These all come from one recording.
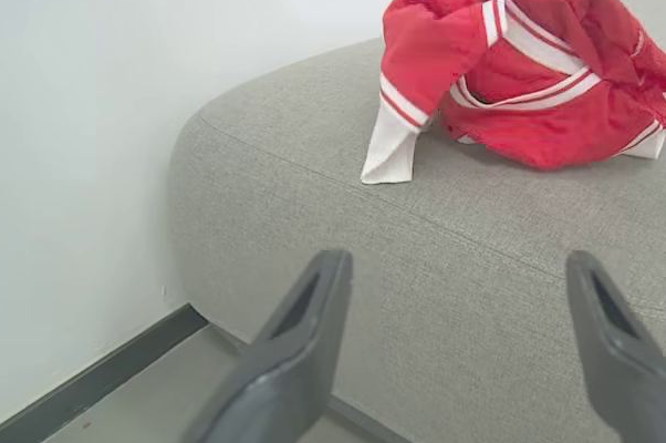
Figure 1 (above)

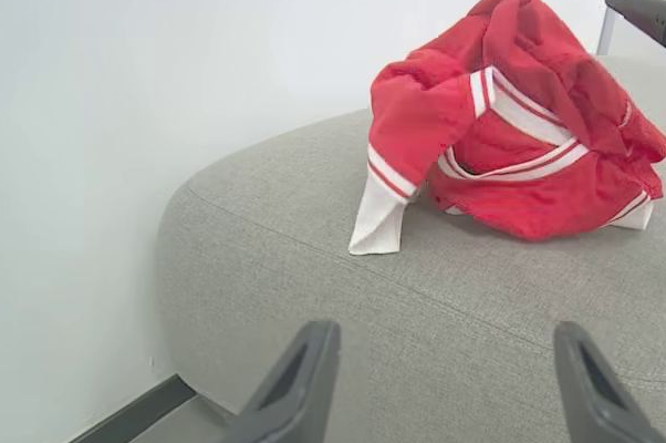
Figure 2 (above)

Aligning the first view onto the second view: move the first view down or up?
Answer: down
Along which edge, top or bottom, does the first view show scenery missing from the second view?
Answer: bottom
